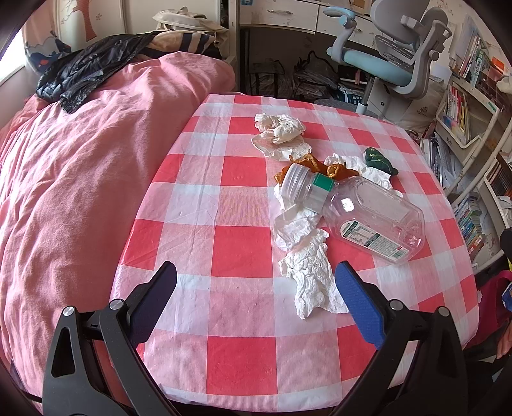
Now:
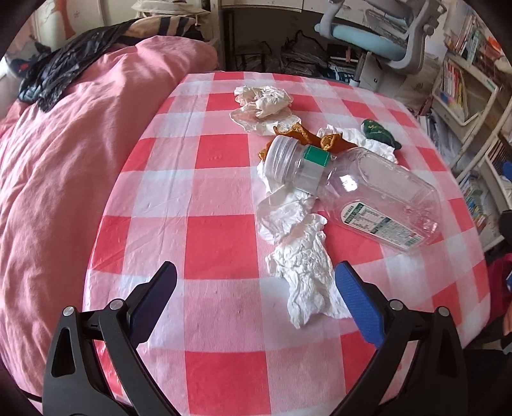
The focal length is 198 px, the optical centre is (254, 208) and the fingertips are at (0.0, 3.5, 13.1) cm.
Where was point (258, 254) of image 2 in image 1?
[273, 258]
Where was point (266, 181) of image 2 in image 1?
[281, 200]
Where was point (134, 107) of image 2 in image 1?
[161, 122]
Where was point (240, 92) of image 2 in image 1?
[260, 119]
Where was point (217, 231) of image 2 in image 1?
[240, 239]
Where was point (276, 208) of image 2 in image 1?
[289, 223]
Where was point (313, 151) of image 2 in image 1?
[321, 178]
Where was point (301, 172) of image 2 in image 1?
[310, 194]
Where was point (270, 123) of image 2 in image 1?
[285, 150]
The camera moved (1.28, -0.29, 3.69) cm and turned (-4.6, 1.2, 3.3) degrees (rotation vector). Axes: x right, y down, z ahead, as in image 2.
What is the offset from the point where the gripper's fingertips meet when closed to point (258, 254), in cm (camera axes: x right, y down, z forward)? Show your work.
Match in image 1: (273, 258)
Lens distortion: too large to triangulate
Depth by eye: about 14.6 cm
Right of the camera = (x - centre x) * depth / focal length = (258 - 254) * 14.6 / 198 = 0.3 cm
Down from the camera = (y - centre y) * depth / focal length = (254 - 208) * 14.6 / 198 = 3.4 cm
Offset = (right, down, depth) - fingertips = (0.3, 3.4, 14.6) - (0.0, 3.5, 13.1) = (0.3, -0.1, 1.5) cm
Between the fingers? maybe
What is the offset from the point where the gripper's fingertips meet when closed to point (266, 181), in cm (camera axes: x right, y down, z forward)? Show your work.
Match in image 1: (281, 200)
Lens distortion: small
Corrected for the turn = (281, 200) rotated by (4.6, -1.2, -3.3) degrees = (276, 183)
Shift in x = 276 - 266 = 10 px
Pixels from centre = 276 - 254 = 22 px
Depth = (focal length * move right - pixels from centre * move ahead) / shift = (198 * 1.28 - 22 * 3.69) / 10 = (253.44 - 81.18) / 10 = 172.26 / 10 = 17.2 cm
Right of the camera = (x - centre x) * depth / focal length = (266 - 254) * 17.2 / 198 = 1.0 cm
Down from the camera = (y - centre y) * depth / focal length = (181 - 208) * 17.2 / 198 = -2.3 cm
Offset = (right, down, depth) - fingertips = (1.0, -2.3, 17.2) - (0.0, 3.5, 13.1) = (1.0, -5.8, 4.1) cm
Between the fingers? no
